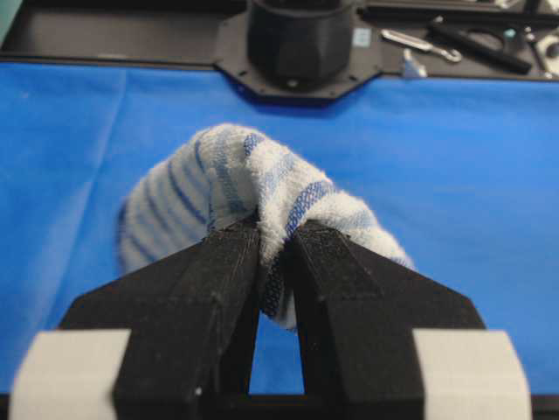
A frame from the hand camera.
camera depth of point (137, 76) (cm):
67
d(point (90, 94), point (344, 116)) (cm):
30
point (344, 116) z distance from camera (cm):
63
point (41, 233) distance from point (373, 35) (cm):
48
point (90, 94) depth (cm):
65
